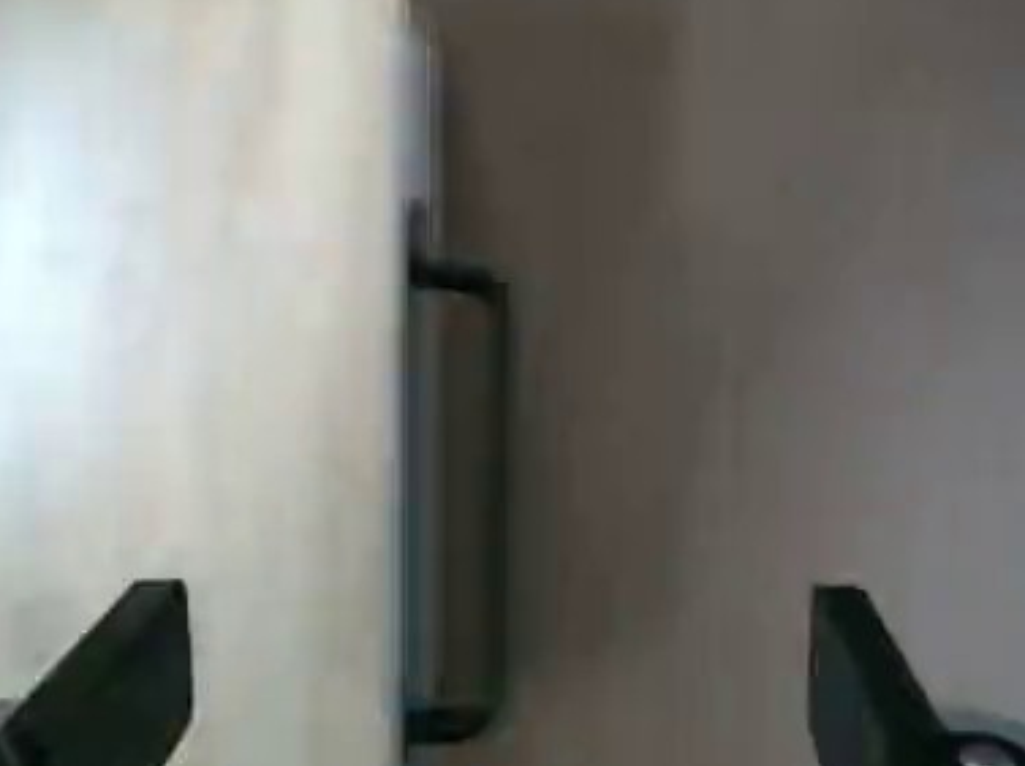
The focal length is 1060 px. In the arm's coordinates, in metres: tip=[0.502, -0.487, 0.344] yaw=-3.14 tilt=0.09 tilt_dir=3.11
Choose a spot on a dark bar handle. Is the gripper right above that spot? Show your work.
Dark bar handle: at (501, 501)
Going straight down, the gripper lands at: (492, 271)
Error right in the picture ≈ 0.003 m
Error up in the picture ≈ -0.112 m
Picture right, in the arm's axes = (cos(yaw), sin(yaw)) = (cos(-3.14), sin(-3.14)) = (-1.000, -0.002)
Picture up, in the arm's axes = (-sin(yaw), cos(yaw)) = (0.002, -1.000)
Move = error right × picture right + error up × picture up = 0.003 × (-1.000, -0.002) + (-0.112) × (0.002, -1.000) = (-0.003, 0.112) m
Goal = tip + move = (0.502, -0.487) + (-0.003, 0.112) = (0.499, -0.375) m
Distance to move = √((-0.003)² + 0.112²) = 0.112 m
Lined up (within 0.02 m)? 0.112 ≥ 0.02, so no
